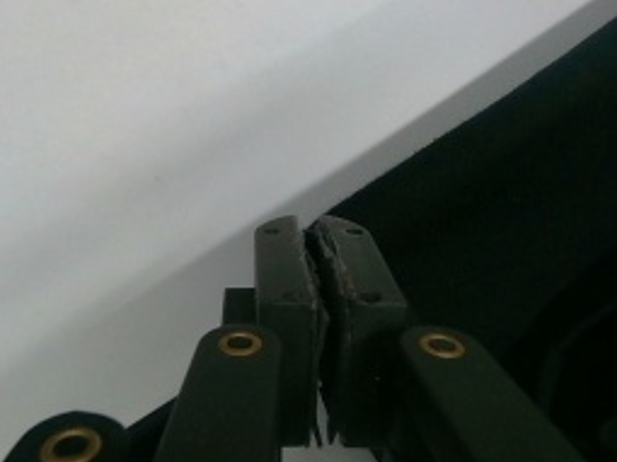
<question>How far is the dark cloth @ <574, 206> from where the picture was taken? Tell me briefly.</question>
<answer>Relative to the camera, the dark cloth @ <574, 206> sits at a depth of 17.7 cm.</answer>
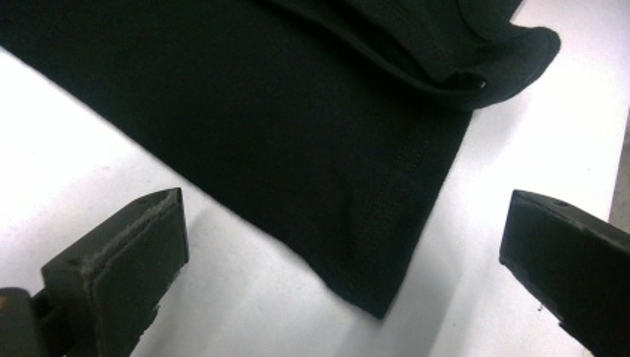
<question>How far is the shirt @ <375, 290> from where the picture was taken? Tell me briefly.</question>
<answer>Relative to the camera, the shirt @ <375, 290> sits at a depth of 10.3 cm.</answer>
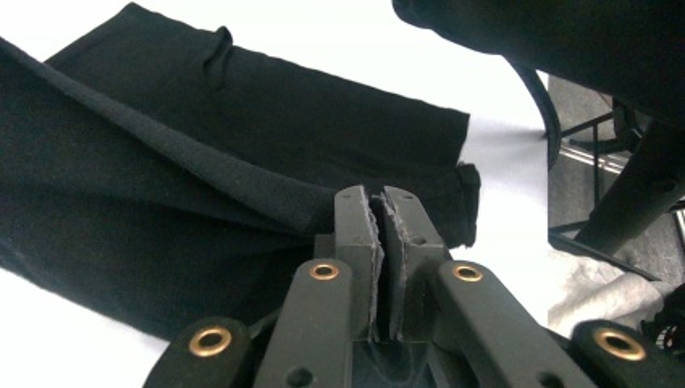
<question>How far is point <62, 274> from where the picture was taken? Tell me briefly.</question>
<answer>Relative to the camera, point <62, 274> sits at a depth of 17.8 cm.</answer>
